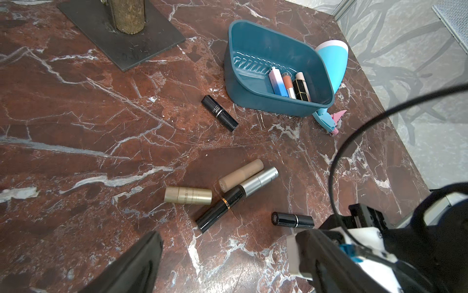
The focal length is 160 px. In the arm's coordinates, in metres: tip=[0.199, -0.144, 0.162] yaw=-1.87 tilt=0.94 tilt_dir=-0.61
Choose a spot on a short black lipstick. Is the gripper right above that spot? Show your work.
Short black lipstick: at (293, 219)
Spot straight below the gripper: (190, 228)
Offset right in the image ~ 0.164 m
Offset up in the image ~ 0.010 m
Image right, in the arm's axes = (cos(yaw), sin(yaw)) = (cos(-1.87), sin(-1.87)) = (-0.295, -0.956)
Image up, in the arm's axes = (-sin(yaw), cos(yaw)) = (0.956, -0.295)
Move = offset right * image right + offset up * image up = 0.164 * (-0.295, -0.956) + 0.010 * (0.956, -0.295) = (-0.039, -0.160) m
New position = tip + move = (0.199, -0.144) + (-0.039, -0.160) = (0.160, -0.304) m
Length of the move = sqrt((-0.039)**2 + (-0.160)**2) = 0.165 m
Lined up (within 0.02 m)? 0.165 >= 0.02, so no
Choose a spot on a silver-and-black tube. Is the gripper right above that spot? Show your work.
Silver-and-black tube: at (236, 198)
Spot straight below the gripper: (190, 228)
Offset right in the image ~ 0.063 m
Offset up in the image ~ 0.037 m
Image right, in the arm's axes = (cos(yaw), sin(yaw)) = (cos(-1.87), sin(-1.87)) = (-0.295, -0.956)
Image up, in the arm's axes = (-sin(yaw), cos(yaw)) = (0.956, -0.295)
Move = offset right * image right + offset up * image up = 0.063 * (-0.295, -0.956) + 0.037 * (0.956, -0.295) = (0.017, -0.071) m
New position = tip + move = (0.199, -0.144) + (0.017, -0.071) = (0.216, -0.215) m
Length of the move = sqrt(0.017**2 + (-0.071)**2) = 0.073 m
Lined up (within 0.02 m)? 0.073 >= 0.02, so no
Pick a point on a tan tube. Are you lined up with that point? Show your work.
Tan tube: at (240, 175)
Spot straight below the gripper: (190, 228)
Offset right in the image ~ 0.071 m
Offset up in the image ~ 0.073 m
Image right, in the arm's axes = (cos(yaw), sin(yaw)) = (cos(-1.87), sin(-1.87)) = (-0.295, -0.956)
Image up, in the arm's axes = (-sin(yaw), cos(yaw)) = (0.956, -0.295)
Move = offset right * image right + offset up * image up = 0.071 * (-0.295, -0.956) + 0.073 * (0.956, -0.295) = (0.049, -0.089) m
New position = tip + move = (0.199, -0.144) + (0.049, -0.089) = (0.248, -0.233) m
Length of the move = sqrt(0.049**2 + (-0.089)**2) = 0.102 m
Lined up (within 0.02 m)? 0.102 >= 0.02, so no
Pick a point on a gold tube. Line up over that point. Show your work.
Gold tube: at (187, 195)
Spot straight below the gripper: (190, 228)
Offset right in the image ~ -0.010 m
Offset up in the image ~ 0.039 m
Image right, in the arm's axes = (cos(yaw), sin(yaw)) = (cos(-1.87), sin(-1.87)) = (-0.295, -0.956)
Image up, in the arm's axes = (-sin(yaw), cos(yaw)) = (0.956, -0.295)
Move = offset right * image right + offset up * image up = -0.010 * (-0.295, -0.956) + 0.039 * (0.956, -0.295) = (0.040, -0.002) m
New position = tip + move = (0.199, -0.144) + (0.040, -0.002) = (0.239, -0.146) m
Length of the move = sqrt(0.040**2 + (-0.002)**2) = 0.040 m
Lined up to begin with (within 0.02 m)? 0.040 >= 0.02, so no
